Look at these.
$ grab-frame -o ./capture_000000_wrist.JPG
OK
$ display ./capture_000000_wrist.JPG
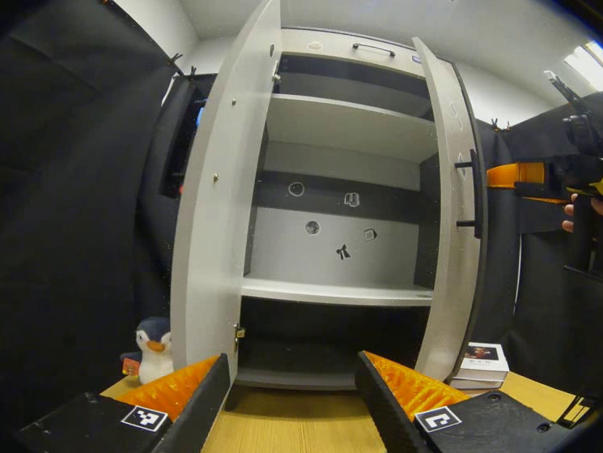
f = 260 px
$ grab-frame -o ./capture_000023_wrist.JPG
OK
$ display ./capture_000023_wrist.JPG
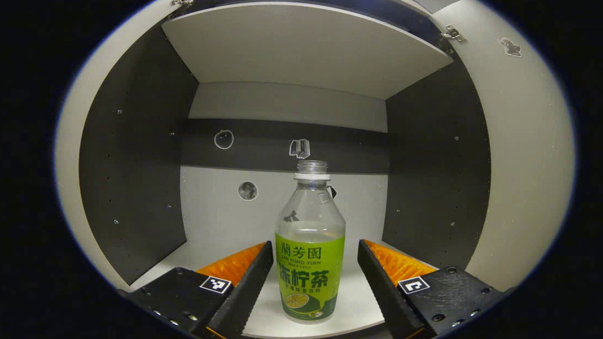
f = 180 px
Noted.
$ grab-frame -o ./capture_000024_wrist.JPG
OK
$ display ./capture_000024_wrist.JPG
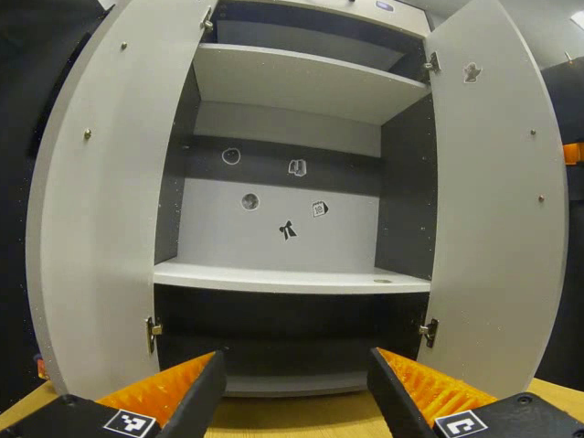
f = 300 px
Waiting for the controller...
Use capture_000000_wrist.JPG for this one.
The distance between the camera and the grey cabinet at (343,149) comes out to seventy-one centimetres.
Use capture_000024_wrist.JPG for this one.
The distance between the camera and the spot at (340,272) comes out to sixty-eight centimetres.
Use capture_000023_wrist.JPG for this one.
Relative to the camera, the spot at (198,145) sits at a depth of thirty-one centimetres.
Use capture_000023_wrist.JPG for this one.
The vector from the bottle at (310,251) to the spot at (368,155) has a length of thirty centimetres.
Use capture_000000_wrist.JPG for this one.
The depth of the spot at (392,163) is seventy-two centimetres.
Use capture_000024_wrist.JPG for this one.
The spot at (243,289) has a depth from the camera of thirty-seven centimetres.
